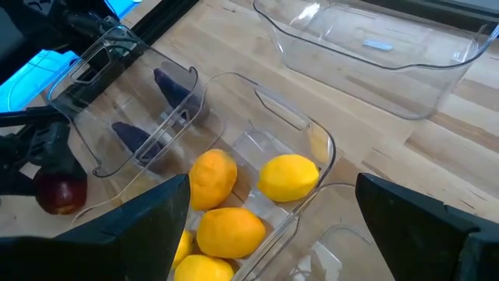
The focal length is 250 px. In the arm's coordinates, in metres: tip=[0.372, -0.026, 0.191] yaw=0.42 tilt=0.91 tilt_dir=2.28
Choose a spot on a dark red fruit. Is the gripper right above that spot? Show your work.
Dark red fruit: at (61, 190)
Spot straight below the gripper: (328, 242)
Error right in the picture ≈ -0.349 m
Error up in the picture ≈ 0.074 m
Picture right, in the arm's axes = (cos(yaw), sin(yaw)) = (cos(0.42), sin(0.42)) = (0.913, 0.408)
Picture up, in the arm's axes = (-sin(yaw), cos(yaw)) = (-0.408, 0.913)
Move = error right * picture right + error up * picture up = -0.349 * (0.913, 0.408) + 0.074 * (-0.408, 0.913) = (-0.349, -0.075) m
New position = tip + move = (0.372, -0.026) + (-0.349, -0.075) = (0.023, -0.101) m
Distance to move = sqrt((-0.349)^2 + (-0.075)^2) = 0.357 m
Lined up (within 0.02 m)? 0.357 >= 0.02, so no
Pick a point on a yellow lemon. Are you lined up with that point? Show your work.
Yellow lemon: at (199, 268)
Spot straight below the gripper: (328, 242)
Error right in the picture ≈ -0.129 m
Error up in the picture ≈ -0.026 m
Picture right, in the arm's axes = (cos(yaw), sin(yaw)) = (cos(0.42), sin(0.42)) = (0.913, 0.408)
Picture up, in the arm's axes = (-sin(yaw), cos(yaw)) = (-0.408, 0.913)
Move = error right * picture right + error up * picture up = -0.129 * (0.913, 0.408) + (-0.026) * (-0.408, 0.913) = (-0.107, -0.076) m
New position = tip + move = (0.372, -0.026) + (-0.107, -0.076) = (0.265, -0.102) m
Distance to move = sqrt((-0.107)^2 + (-0.076)^2) = 0.131 m
Lined up (within 0.02 m)? 0.131 >= 0.02, so no
